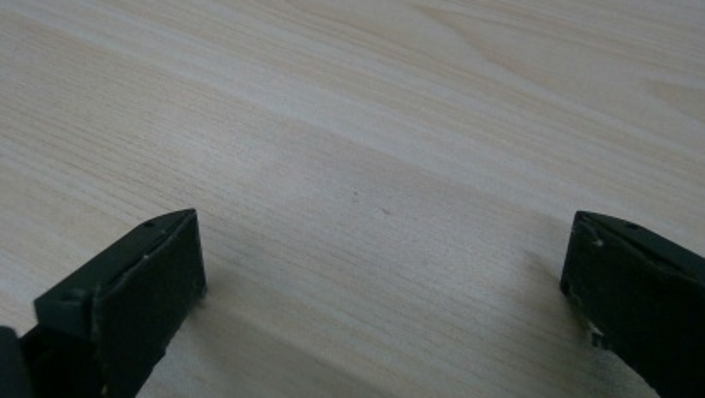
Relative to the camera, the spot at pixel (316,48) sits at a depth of 13.8cm.
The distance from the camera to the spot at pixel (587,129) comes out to 12.2cm.
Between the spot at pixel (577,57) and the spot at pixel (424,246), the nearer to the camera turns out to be the spot at pixel (424,246).
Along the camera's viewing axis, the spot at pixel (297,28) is 14.3cm out.
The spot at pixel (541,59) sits 13.6cm from the camera.
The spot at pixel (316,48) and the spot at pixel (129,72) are 6.8cm apart.
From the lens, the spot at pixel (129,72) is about 13.3cm away.
